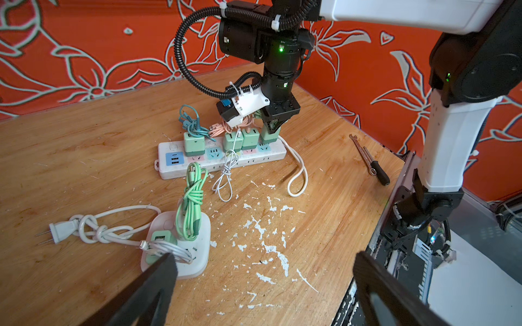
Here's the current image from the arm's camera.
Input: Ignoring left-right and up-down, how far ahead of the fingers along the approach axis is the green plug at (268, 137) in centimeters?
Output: roughly 36.9 cm
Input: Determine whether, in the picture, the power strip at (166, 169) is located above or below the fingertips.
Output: above
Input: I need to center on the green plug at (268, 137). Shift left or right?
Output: right
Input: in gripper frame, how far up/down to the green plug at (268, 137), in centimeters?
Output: 7.8 cm down
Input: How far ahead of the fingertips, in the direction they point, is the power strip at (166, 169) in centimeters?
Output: roughly 26.9 cm
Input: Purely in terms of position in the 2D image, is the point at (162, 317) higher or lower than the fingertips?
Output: lower
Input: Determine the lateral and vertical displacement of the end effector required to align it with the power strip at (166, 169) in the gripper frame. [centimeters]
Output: 20.0 cm to the left and 10.4 cm down
